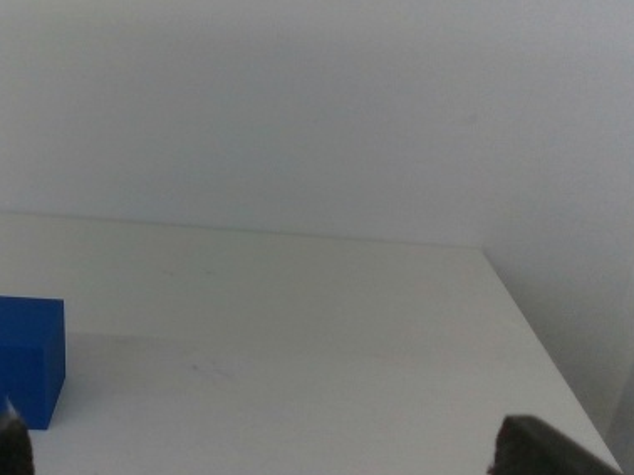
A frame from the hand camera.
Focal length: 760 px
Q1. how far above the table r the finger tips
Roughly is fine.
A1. The tips are 7 in up.

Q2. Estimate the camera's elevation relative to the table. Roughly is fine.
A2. It's 10 in up.

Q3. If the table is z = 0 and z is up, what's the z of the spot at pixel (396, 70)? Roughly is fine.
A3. It's 6 in up.

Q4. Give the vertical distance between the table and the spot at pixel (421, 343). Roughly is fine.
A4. It's 0 in up.

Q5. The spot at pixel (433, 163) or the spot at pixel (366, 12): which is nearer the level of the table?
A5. The spot at pixel (433, 163) is lower.

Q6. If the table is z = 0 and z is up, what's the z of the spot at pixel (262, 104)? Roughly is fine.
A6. It's 4 in up.

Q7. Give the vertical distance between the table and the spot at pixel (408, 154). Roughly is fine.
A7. It's 3 in up.

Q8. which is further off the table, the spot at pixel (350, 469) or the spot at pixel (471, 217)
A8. It's the spot at pixel (471, 217).

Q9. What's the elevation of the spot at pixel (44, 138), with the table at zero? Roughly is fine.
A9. It's 3 in up.

